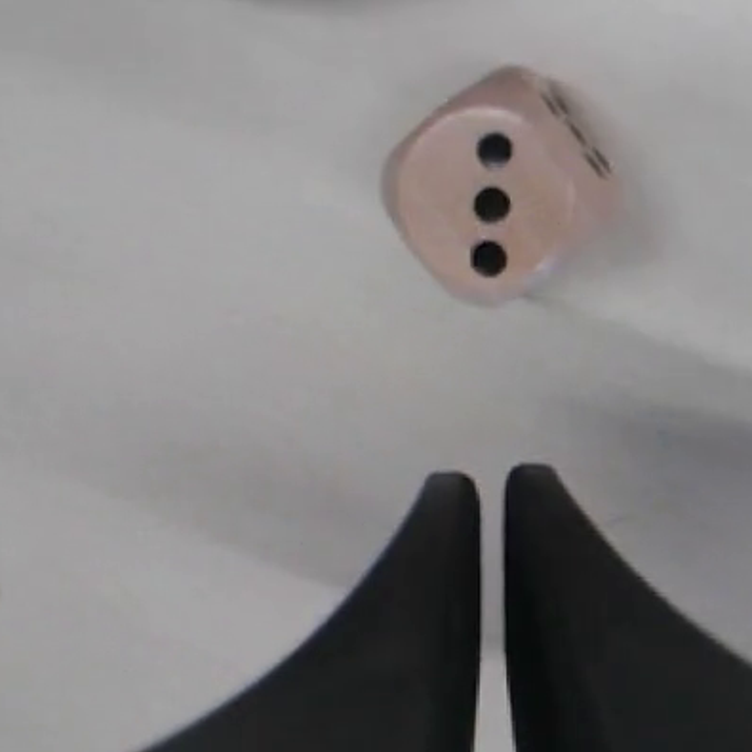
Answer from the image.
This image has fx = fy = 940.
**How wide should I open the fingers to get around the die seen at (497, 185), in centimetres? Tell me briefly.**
A grasp on the die seen at (497, 185) requires a jaw opening of about 3.0cm.

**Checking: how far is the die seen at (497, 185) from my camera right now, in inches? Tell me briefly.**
In this image, the depth of the die seen at (497, 185) is roughly 5.5in.

